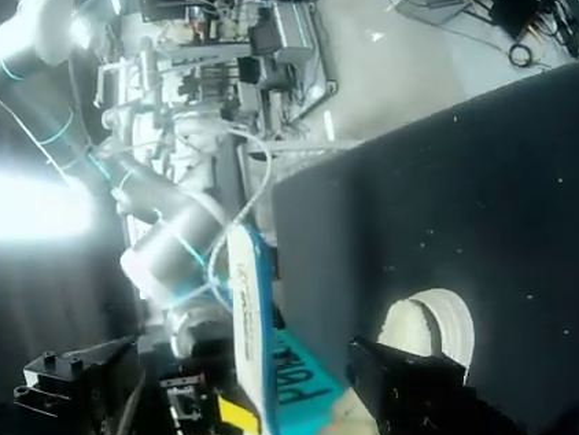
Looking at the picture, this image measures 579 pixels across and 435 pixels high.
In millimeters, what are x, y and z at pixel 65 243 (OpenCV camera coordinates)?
(-3269, 325, 3319)

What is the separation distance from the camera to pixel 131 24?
3710 mm

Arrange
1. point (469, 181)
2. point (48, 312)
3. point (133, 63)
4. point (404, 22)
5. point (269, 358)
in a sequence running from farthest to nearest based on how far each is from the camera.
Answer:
point (48, 312) > point (133, 63) > point (404, 22) > point (469, 181) > point (269, 358)

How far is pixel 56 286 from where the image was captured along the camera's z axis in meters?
2.89

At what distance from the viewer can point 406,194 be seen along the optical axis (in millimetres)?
269

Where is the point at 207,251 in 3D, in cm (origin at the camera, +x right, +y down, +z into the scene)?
(-11.5, 4.8, 39.8)

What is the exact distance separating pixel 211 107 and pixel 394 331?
12.708 ft

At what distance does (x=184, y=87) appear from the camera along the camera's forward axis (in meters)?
3.33

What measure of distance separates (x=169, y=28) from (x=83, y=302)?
4556 millimetres

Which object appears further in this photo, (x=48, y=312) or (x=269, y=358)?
(x=48, y=312)

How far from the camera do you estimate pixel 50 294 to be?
8.767 ft

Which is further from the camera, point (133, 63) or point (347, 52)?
point (133, 63)

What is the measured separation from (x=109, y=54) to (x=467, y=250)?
5.62m

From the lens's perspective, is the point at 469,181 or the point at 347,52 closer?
the point at 469,181

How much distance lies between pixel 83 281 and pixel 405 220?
4961 millimetres

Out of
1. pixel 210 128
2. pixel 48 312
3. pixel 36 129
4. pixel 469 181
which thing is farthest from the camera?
pixel 210 128

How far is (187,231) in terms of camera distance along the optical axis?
0.39m

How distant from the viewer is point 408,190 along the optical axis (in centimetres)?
26.6

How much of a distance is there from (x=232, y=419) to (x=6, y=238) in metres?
3.35

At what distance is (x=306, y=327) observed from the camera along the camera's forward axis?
0.59 m

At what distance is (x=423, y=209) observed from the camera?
0.25 metres

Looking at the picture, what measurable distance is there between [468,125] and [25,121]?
2.108 feet

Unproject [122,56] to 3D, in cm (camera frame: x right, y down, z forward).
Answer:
(-276.6, -294.7, 392.4)
